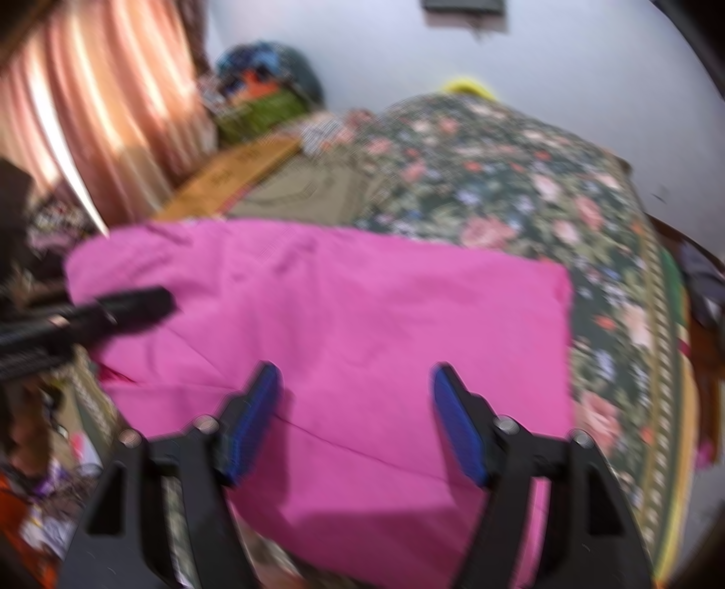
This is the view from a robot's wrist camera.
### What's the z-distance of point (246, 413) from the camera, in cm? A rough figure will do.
approx. 8 cm

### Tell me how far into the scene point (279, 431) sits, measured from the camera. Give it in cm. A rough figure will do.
approx. 10 cm

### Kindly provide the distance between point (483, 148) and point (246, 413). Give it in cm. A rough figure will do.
approx. 53 cm

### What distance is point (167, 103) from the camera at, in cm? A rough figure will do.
approx. 112 cm

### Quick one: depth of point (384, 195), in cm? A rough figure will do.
approx. 35 cm

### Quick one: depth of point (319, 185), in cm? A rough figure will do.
approx. 38 cm

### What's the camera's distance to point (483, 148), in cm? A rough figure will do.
approx. 41 cm

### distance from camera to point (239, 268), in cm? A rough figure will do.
approx. 15 cm

